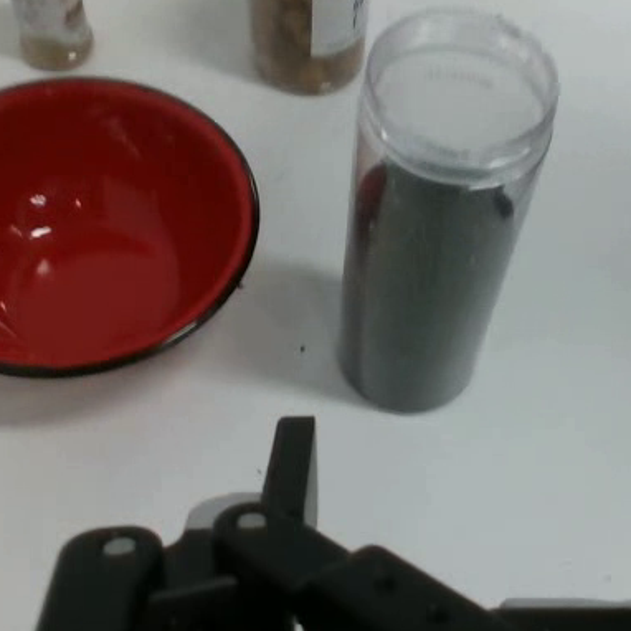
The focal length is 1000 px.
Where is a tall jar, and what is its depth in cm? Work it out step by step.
Pixel: (441, 218)
Opposite edges: (351, 196), (520, 226)
Span in pixels = sqrt((520 - 351)^2 + (226 - 196)^2) = 172 px
Real span ≈ 5.9 cm
Distance from the camera = focal length * real span / span in pixels = 1000 * 5.9 / 172 = 34.3 cm
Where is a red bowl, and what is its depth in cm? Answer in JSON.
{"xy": [61, 225], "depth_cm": 47.7}
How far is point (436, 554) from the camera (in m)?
0.415
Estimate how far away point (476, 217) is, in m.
0.324
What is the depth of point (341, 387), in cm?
45.2
